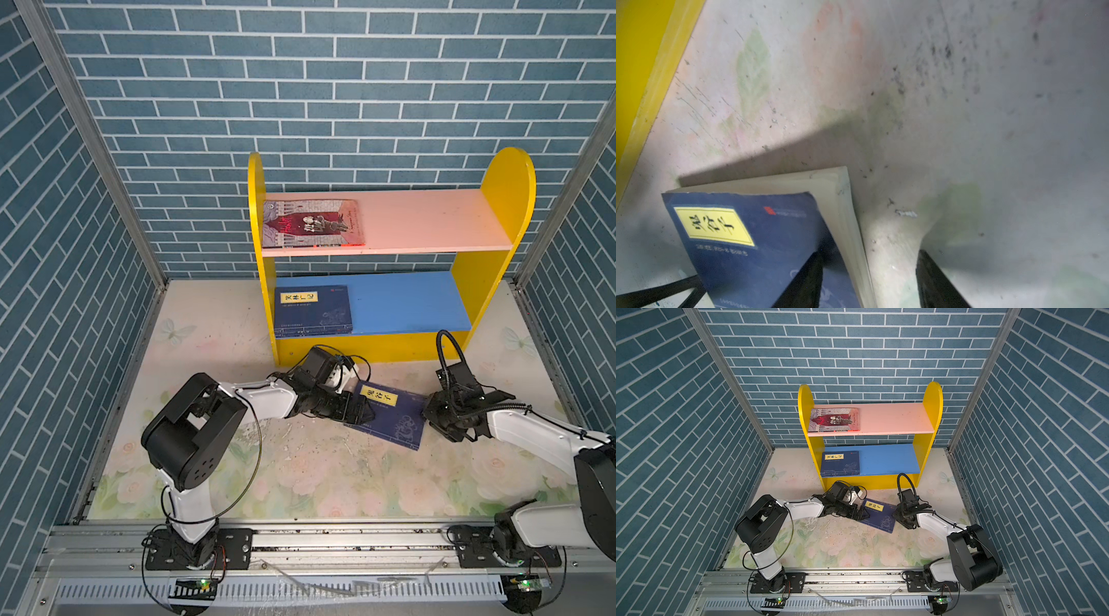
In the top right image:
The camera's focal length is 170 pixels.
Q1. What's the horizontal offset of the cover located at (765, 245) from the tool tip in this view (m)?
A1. left 0.066

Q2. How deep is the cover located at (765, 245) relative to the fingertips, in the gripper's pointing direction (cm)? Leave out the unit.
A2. 1.9

